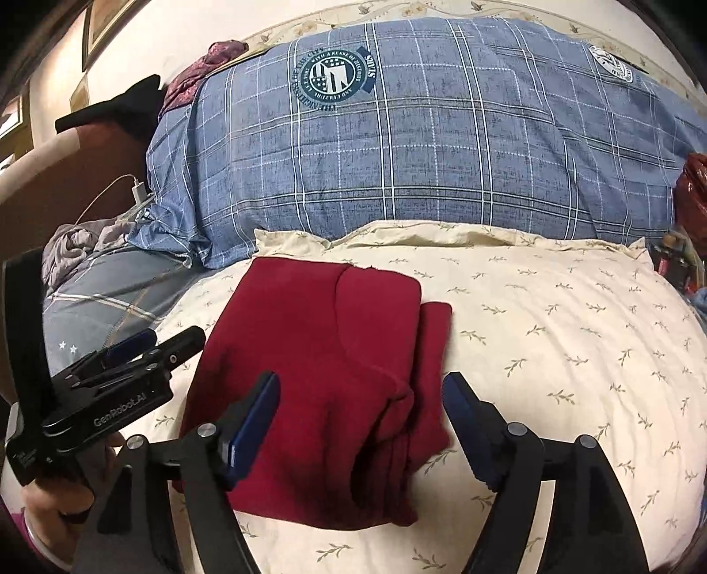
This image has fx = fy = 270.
Q: Report the depth value at the garment at 318,353. Answer in a sentence.
A: The distance between the lens and the garment at 318,353 is 19 centimetres.
Q: is point 427,395 more distant from the lens than point 395,249
(yes/no)
A: No
Q: Point 169,345 further away than point 292,358? (yes/no)
A: No
Q: If I'm looking through this camera, how far away is point 285,526? Answer in a sentence.
A: The distance from the camera to point 285,526 is 14 centimetres.
Q: need distance point 395,249 to the garment at 318,353
Answer in a sentence.
A: Point 395,249 and the garment at 318,353 sit about 25 centimetres from each other.
